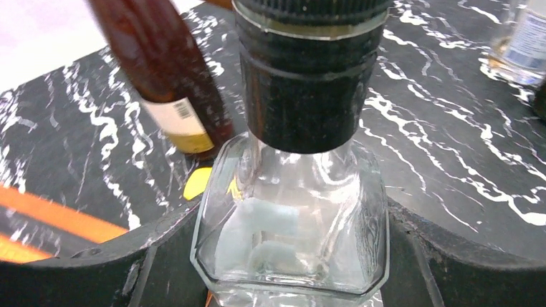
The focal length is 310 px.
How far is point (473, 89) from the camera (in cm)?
39.2
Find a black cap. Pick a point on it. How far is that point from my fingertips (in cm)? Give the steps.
Where the fingertips would meet: pixel (293, 196), depth ≈ 14.9 cm
Black cap: pixel (323, 5), depth ≈ 6.0 cm
Forward = object depth - fingertip depth = 6.0 - 14.9 = -8.9 cm
Right of the fingertips ≈ 0.7 cm
Down from the fingertips ≈ -4.8 cm
Distance = sqrt(forward^2 + right^2 + down^2) = sqrt((-8.9)^2 + 0.7^2 + (-4.8)^2) = 10.1 cm
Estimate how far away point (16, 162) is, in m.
0.404
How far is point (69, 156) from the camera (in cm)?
40.0
